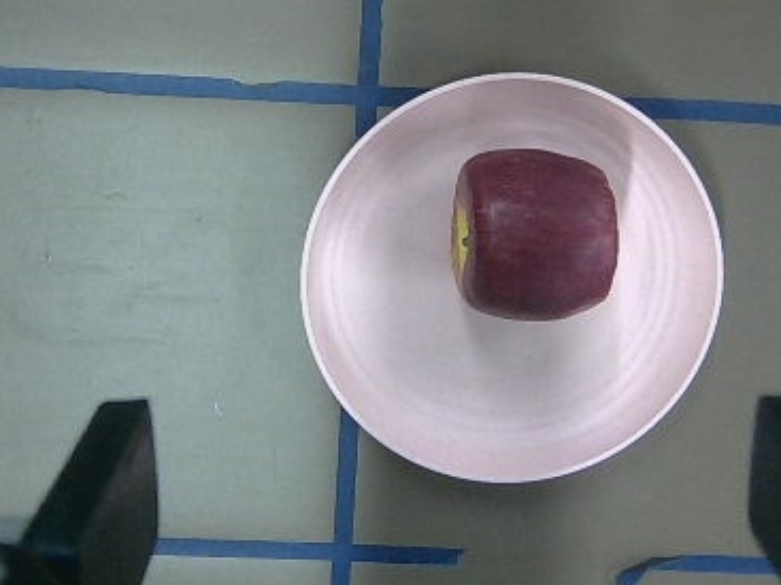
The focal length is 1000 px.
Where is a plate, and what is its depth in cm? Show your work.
Position in the image: (473, 394)
Edge pixels: (301, 277), (722, 277)
Apparent size = 722 - 301 = 421 px
True size: about 19.5 cm
Distance = focal length * true size / apparent size = 1000 * 19.5 / 421 = 46.3 cm
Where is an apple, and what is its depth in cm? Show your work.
Position in the image: (535, 213)
Edge pixels: (535, 149), (535, 320)
Apparent size = 320 - 149 = 171 px
True size: about 7.1 cm
Distance = focal length * true size / apparent size = 1000 * 7.1 / 171 = 41.5 cm
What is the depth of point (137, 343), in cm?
48.7
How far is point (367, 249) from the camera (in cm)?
47.4
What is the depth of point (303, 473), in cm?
50.2
